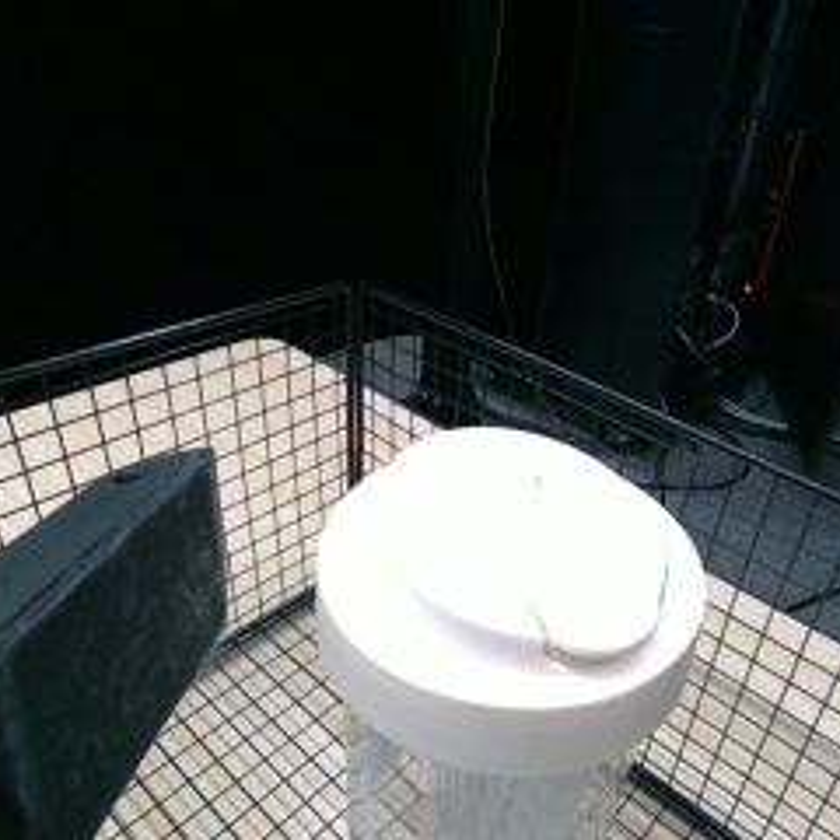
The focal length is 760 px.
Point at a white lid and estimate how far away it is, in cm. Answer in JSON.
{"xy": [512, 575], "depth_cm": 14.5}
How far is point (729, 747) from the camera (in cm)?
33.3
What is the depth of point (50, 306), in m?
1.094
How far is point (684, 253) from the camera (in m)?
1.507
